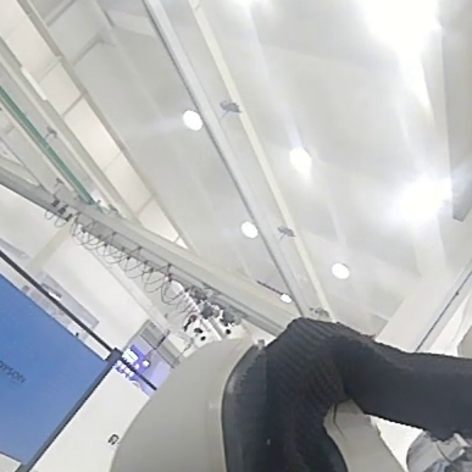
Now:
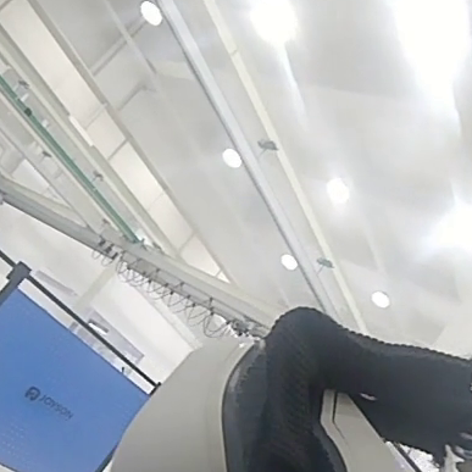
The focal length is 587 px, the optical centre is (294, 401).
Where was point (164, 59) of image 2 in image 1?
[123, 12]
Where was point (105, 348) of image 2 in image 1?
[60, 311]
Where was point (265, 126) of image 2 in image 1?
[228, 87]
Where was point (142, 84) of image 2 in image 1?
[99, 37]
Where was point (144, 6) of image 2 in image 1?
out of view
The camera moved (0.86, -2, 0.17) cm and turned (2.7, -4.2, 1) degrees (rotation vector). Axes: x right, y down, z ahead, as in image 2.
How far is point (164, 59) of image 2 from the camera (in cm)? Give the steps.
In image 1: (123, 12)
Lens distortion: too large to triangulate
Depth ≈ 477.6 cm
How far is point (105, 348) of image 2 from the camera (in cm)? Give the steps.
In image 1: (60, 311)
Lens distortion: small
Corrected for the turn = (60, 311) rotated by (-2.7, 4.2, -1) degrees = (109, 345)
Disparity in x = 109 - 105 = 4 px, too small to triangulate
Depth ≈ 379.5 cm
